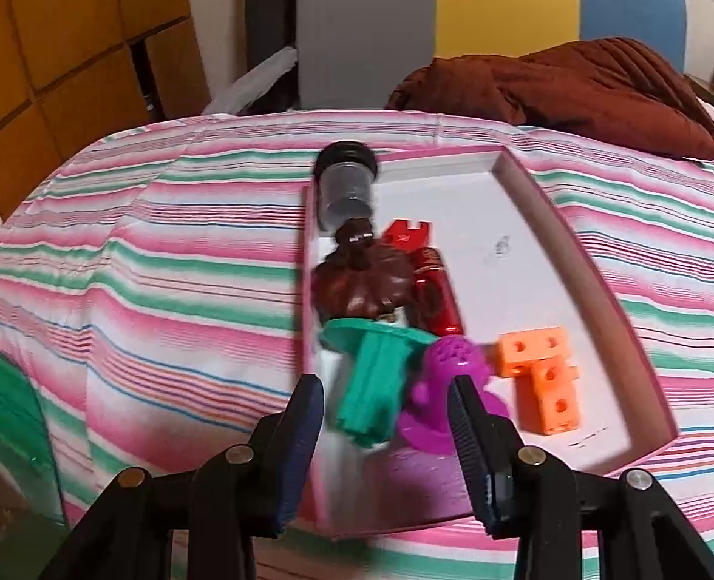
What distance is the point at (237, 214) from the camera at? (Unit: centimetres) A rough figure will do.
roughly 34 centimetres

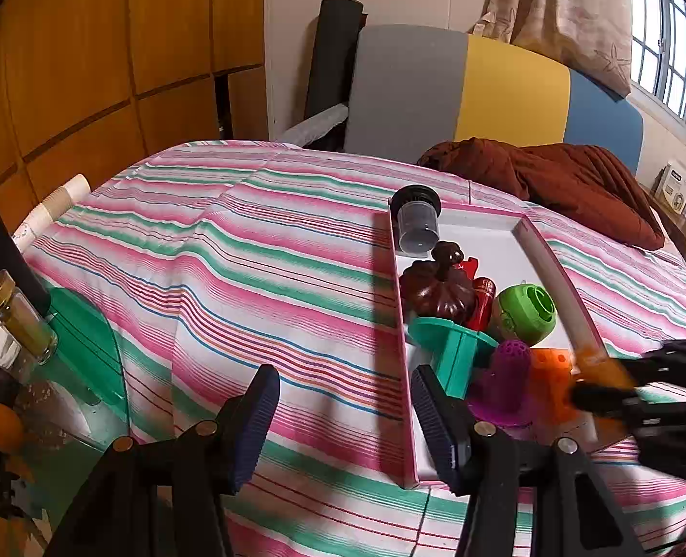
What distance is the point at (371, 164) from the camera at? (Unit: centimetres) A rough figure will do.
roughly 49 centimetres

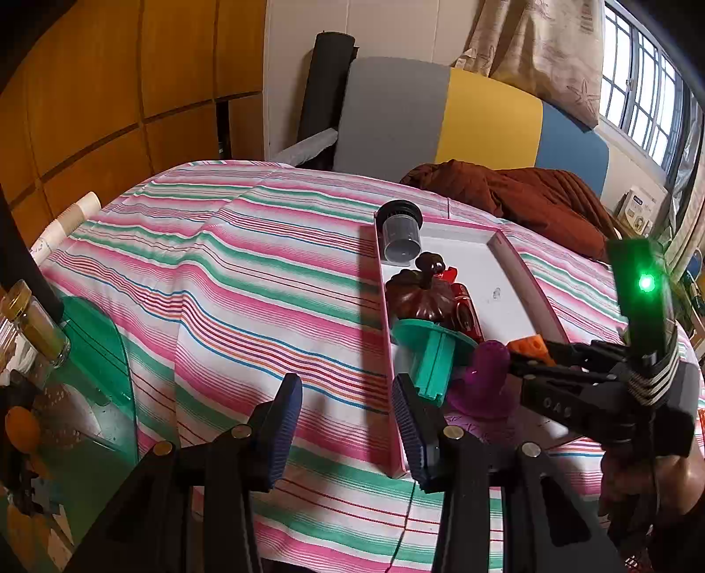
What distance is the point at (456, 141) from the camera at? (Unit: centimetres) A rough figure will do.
roughly 78 centimetres

